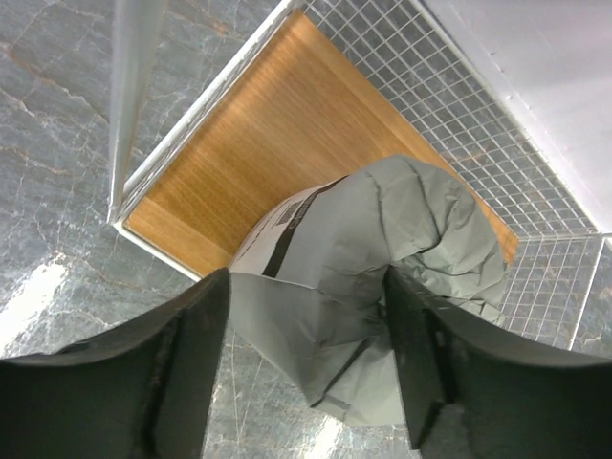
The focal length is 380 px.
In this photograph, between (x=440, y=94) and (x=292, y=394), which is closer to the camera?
(x=292, y=394)

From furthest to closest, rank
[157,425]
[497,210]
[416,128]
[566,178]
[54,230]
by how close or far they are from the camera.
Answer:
[566,178] → [497,210] → [416,128] → [54,230] → [157,425]

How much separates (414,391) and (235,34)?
24.5cm

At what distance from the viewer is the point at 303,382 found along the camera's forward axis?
5.07 inches

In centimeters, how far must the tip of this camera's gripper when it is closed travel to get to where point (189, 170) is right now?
11.4

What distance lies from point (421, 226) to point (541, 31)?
31.6cm

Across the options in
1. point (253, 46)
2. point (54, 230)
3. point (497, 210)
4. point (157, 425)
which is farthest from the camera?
point (497, 210)

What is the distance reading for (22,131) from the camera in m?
0.195

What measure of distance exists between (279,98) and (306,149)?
0.039 metres

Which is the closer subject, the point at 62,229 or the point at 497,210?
the point at 62,229

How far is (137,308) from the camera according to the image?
0.215 meters

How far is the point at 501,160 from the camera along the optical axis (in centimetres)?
35.0

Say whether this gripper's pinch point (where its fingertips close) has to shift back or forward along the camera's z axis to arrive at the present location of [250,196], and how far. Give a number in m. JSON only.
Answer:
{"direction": "forward", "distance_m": 0.088}

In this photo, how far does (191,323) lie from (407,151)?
246 millimetres

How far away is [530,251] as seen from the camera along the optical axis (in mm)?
351

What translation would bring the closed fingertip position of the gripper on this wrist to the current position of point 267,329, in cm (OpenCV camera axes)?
(-1.7, 2.2, 0.6)

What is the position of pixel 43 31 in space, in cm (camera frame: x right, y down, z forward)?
(-14.6, -10.9, 20.2)

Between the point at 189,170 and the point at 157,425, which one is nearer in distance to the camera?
the point at 157,425

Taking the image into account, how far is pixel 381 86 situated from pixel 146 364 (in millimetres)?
268

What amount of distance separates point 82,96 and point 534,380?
24.4cm

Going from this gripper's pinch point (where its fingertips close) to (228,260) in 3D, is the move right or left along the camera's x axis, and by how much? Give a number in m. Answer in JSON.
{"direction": "left", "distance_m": 0.049}

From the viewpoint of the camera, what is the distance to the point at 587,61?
33.7 centimetres

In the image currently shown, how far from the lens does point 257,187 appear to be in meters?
0.240

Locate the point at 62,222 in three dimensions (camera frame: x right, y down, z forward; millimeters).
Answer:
(-135, -5, 200)

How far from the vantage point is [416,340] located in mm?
105

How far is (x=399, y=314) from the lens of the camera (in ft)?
0.408

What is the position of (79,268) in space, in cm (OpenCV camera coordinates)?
(-12.7, 2.0, 20.3)
